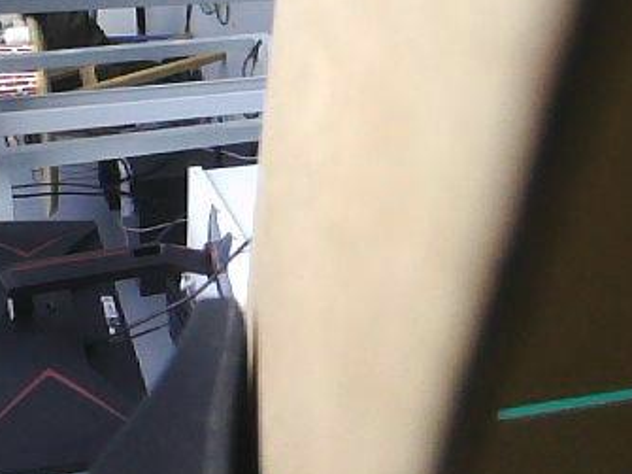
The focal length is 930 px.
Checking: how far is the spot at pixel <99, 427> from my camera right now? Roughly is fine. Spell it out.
one hundred thirty-six centimetres
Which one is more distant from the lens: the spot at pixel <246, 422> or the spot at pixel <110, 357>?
the spot at pixel <110, 357>
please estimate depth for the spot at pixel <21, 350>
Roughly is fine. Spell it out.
one hundred forty-seven centimetres
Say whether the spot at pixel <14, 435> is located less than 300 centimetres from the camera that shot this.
yes
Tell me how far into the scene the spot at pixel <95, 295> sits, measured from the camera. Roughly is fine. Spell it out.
one hundred sixty-one centimetres
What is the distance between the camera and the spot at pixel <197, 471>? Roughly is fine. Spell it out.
eight centimetres
